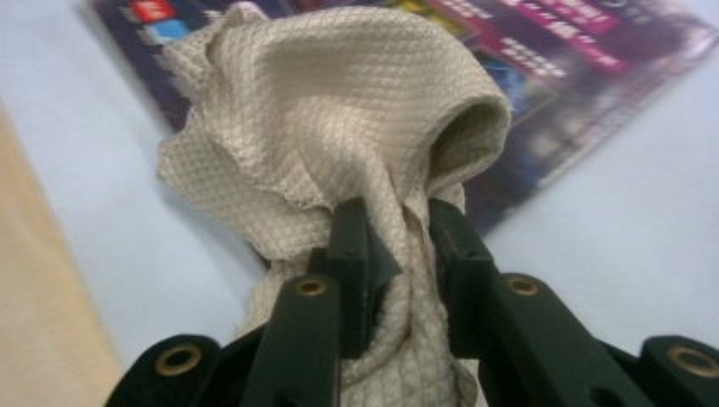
Please estimate how far the surface at x=43, y=316 lies from the quilted cloth at x=339, y=128. -> 11 centimetres
checking depth order, the surface at x=43, y=316 or the quilted cloth at x=339, y=128 nearer the camera? -> the quilted cloth at x=339, y=128
I'd like the distance from the camera to the surface at x=685, y=233. -> 14 centimetres
